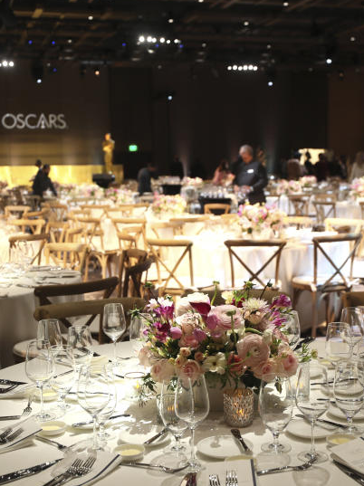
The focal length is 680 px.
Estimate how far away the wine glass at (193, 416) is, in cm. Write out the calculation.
Opposite edges: (191, 377), (191, 471)
Actual span ≈ 23.3 cm
Span in the image = 471 - 377 = 94 px
Depth = focal length * actual span / span in the image = 680 * 23.3 / 94 = 168.6 cm
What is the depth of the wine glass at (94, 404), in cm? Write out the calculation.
Opposite edges: (106, 375), (93, 449)
Actual span ≈ 21.8 cm
Span in the image = sqrt((106 - 93)^2 + (449 - 375)^2) = 75 px
Depth = focal length * actual span / span in the image = 680 * 21.8 / 75 = 197.7 cm
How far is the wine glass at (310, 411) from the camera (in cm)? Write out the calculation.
Opposite edges: (311, 361), (311, 463)
Actual span ≈ 27.9 cm
Span in the image = 463 - 361 = 102 px
Depth = focal length * actual span / span in the image = 680 * 27.9 / 102 = 186.0 cm
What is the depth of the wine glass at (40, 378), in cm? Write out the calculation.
Opposite edges: (39, 340), (39, 420)
Actual span ≈ 25.6 cm
Span in the image = 420 - 340 = 80 px
Depth = focal length * actual span / span in the image = 680 * 25.6 / 80 = 217.6 cm
